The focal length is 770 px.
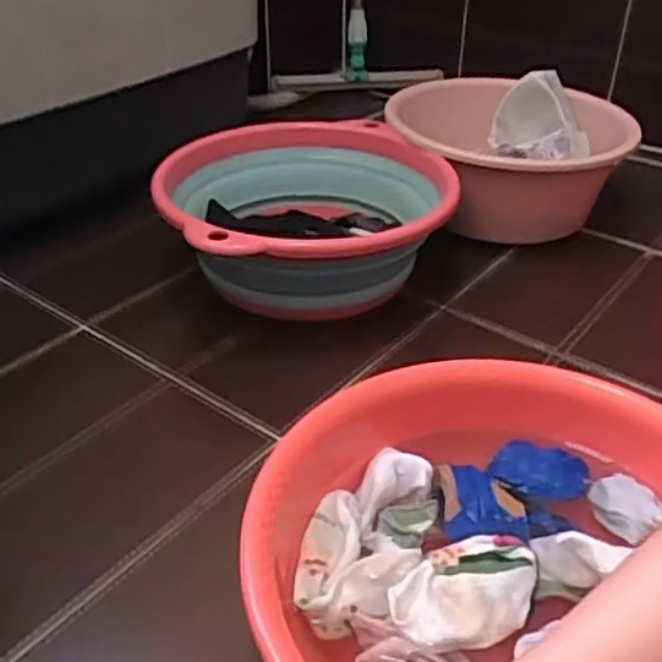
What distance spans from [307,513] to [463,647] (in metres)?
0.144

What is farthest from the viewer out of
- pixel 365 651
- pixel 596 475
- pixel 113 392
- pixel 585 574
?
pixel 113 392

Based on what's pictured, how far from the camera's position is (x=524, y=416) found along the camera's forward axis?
0.643 metres

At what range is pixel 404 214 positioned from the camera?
40.73 inches

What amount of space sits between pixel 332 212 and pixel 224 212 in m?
0.151

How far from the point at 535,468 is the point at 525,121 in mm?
732

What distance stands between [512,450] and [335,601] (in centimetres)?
19.9

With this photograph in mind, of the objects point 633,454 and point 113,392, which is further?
point 113,392

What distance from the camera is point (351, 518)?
56.6 centimetres

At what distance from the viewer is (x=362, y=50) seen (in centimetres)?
148.0

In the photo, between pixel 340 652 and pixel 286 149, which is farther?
pixel 286 149

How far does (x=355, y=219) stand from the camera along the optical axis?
1.067 metres

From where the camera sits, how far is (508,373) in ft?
2.096

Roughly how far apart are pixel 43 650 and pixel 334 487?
0.791ft

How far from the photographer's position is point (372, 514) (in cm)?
58.6

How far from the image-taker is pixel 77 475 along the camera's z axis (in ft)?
2.320

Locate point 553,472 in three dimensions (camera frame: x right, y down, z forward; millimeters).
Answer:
(176, 112, 611)

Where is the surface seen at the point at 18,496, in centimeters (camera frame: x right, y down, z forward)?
(-27.8, 14.7, 69.0)

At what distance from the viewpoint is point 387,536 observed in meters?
0.555

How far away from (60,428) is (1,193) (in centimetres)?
34.7

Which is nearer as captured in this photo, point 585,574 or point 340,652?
point 340,652

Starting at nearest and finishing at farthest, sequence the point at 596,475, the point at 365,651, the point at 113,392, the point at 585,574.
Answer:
1. the point at 365,651
2. the point at 585,574
3. the point at 596,475
4. the point at 113,392

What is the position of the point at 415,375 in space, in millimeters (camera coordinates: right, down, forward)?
(69, 36, 631)
